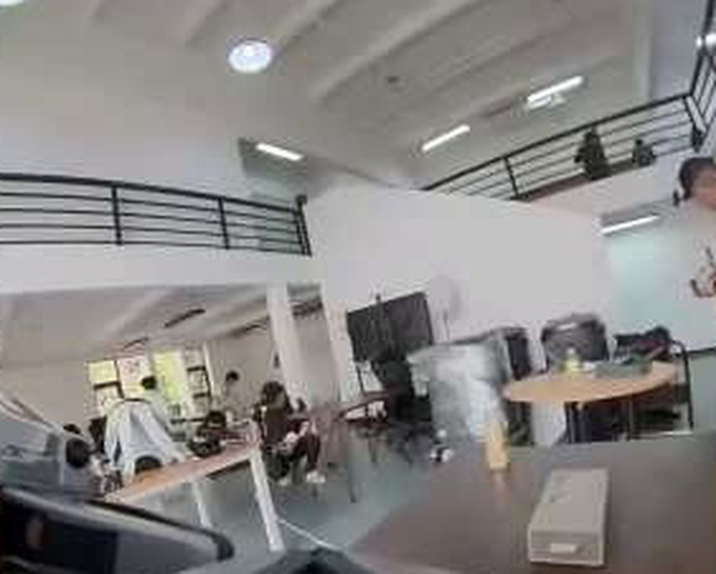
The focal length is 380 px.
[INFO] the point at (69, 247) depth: 11 feet
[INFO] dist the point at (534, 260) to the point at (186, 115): 15 feet
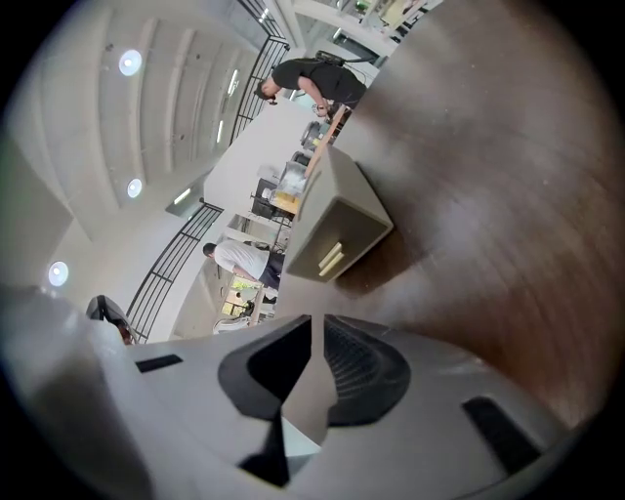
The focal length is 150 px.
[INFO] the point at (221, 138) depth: 13 feet
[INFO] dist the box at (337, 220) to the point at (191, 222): 17 feet
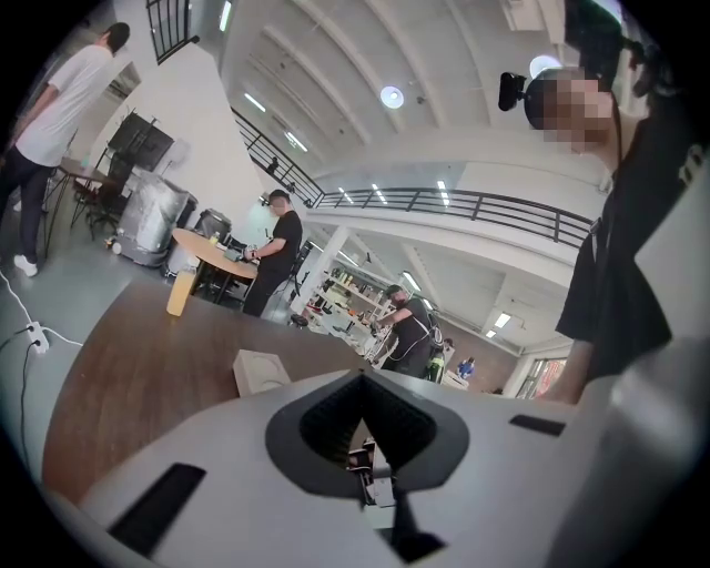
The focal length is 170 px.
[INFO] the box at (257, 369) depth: 1 foot
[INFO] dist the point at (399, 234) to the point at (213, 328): 9 feet
